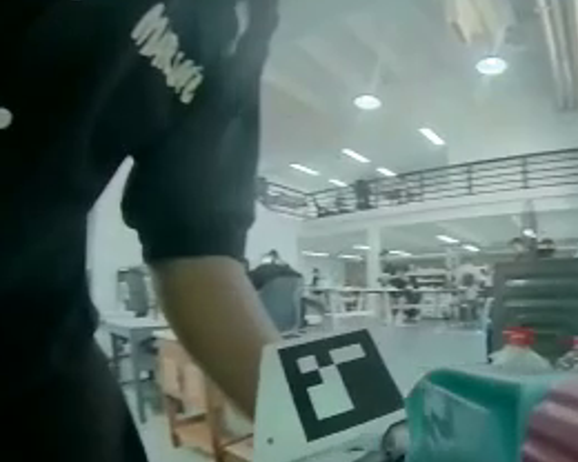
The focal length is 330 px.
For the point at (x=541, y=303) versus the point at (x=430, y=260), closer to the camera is the point at (x=541, y=303).
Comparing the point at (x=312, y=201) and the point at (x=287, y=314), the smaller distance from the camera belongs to the point at (x=287, y=314).
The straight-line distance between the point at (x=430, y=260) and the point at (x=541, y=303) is 4.43m.
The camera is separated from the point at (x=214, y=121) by 0.39m.
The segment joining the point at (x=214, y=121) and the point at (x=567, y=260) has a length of 1.44m.
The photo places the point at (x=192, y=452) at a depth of 1.84m.
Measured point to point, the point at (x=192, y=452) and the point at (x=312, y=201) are 4.86m apart.
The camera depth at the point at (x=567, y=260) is 1.09m.
